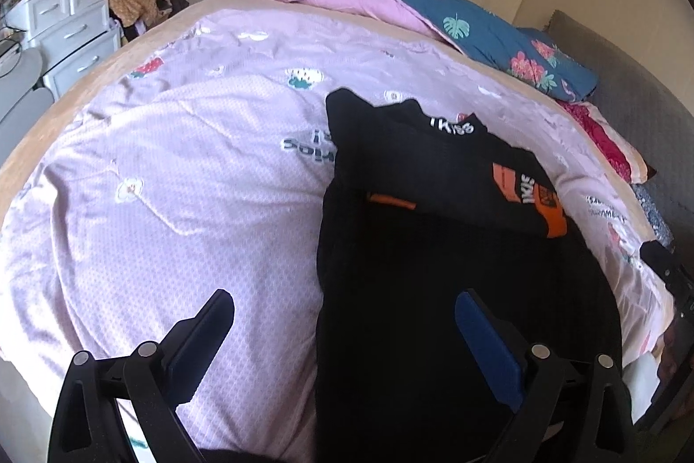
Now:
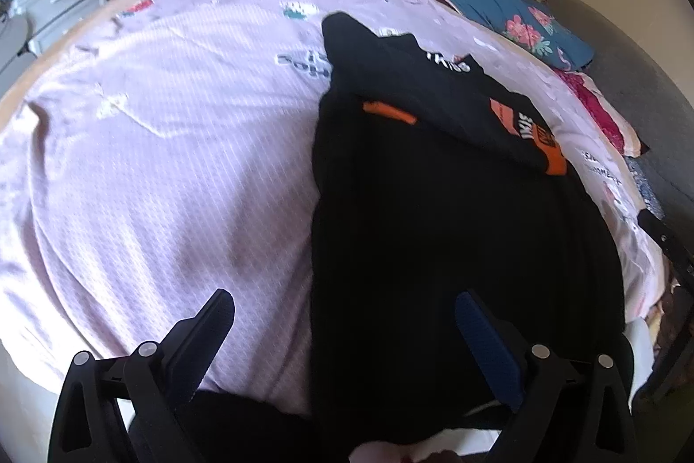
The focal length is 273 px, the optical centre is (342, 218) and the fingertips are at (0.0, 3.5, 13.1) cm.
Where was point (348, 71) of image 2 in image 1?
[351, 158]
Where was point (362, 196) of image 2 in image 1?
[360, 301]
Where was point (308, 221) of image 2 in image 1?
[314, 323]
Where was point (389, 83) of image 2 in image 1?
[391, 168]
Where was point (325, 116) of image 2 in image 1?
[328, 215]
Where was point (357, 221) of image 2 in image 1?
[355, 325]
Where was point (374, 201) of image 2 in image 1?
[371, 304]
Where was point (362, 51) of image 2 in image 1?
[365, 132]
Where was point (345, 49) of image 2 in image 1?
[348, 133]
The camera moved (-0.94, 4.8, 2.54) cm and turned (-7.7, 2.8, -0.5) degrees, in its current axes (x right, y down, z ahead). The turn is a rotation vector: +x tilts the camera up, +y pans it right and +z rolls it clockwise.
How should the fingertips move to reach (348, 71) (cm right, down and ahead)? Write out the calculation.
Same point in image 1: (351, 158)
Lens distortion: too large to triangulate
Depth by eye ≈ 25.0 cm
Right of the camera ≈ 0.6 cm
Down from the camera ≈ -14.9 cm
From the fingertips = (right, down, depth) - fingertips = (0.6, -14.9, 25.0) - (0.0, 3.5, 13.1) = (0.6, -18.4, 11.9) cm
Between the fingers? no
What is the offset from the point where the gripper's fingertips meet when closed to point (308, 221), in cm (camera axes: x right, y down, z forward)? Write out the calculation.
Same point in image 1: (314, 323)
Lens distortion: too large to triangulate
Depth by eye ≈ 16.9 cm
Right of the camera = (x - centre x) · depth / focal length = (308 - 342) · 16.9 / 273 = -2.1 cm
Down from the camera = (y - centre y) · depth / focal length = (221 - 218) · 16.9 / 273 = 0.2 cm
From the fingertips = (right, down, depth) - fingertips = (-2.1, 0.2, 16.9) - (0.0, 3.5, 13.1) = (-2.1, -3.3, 3.8) cm
Between the fingers? no
